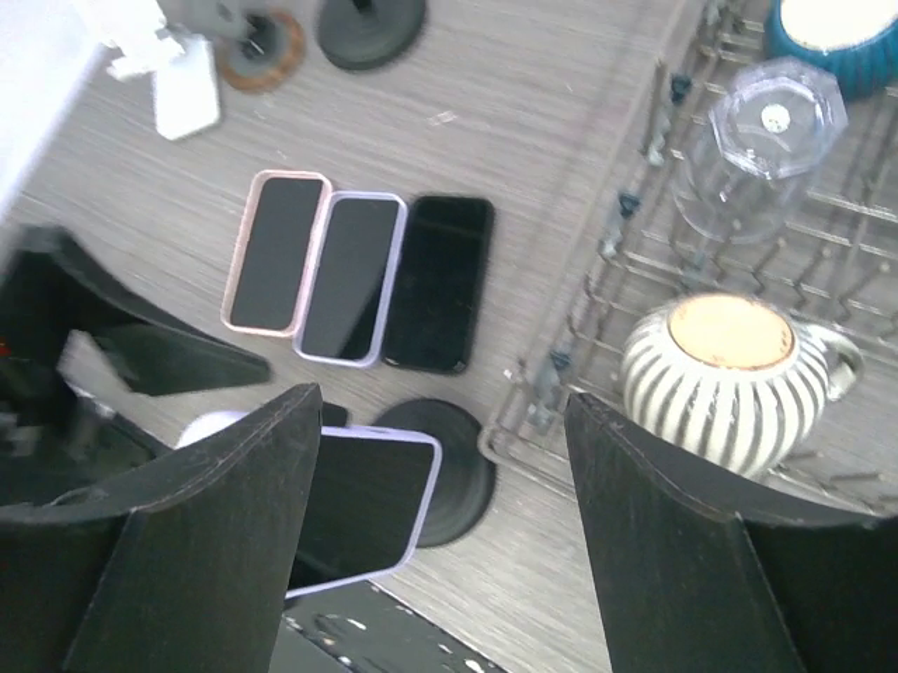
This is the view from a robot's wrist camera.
How far should the hand move laterally to line up with the dish rack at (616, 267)? Give it in inches.
Best guess: 5.1 in to the right.
find the forward offset of the striped mug from the fingertips along the approach axis
Give it in inches.
Close to 2.7 in.
How far away from the viewer does the dish rack sit? Give it in inches.
16.7 in.
How much do the fingers need to go left or right to get in line with the striped mug? Give it in inches.
Looks like 5.3 in to the right.
